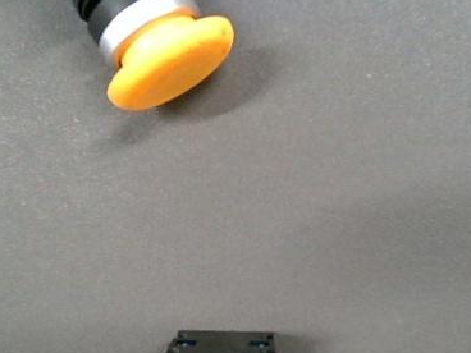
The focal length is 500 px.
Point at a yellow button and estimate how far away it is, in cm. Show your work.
Position in the image: (177, 51)
Edges: (109, 87), (231, 26)
Size in the image = sqrt((231 - 109)^2 + (87 - 26)^2) = 136 px
Actual size ≈ 3.6 cm
Depth = focal length * actual size / size in the image = 500 * 3.6 / 136 = 13.2 cm
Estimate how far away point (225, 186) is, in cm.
16.0
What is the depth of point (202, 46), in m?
0.129
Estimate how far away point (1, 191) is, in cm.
16.4
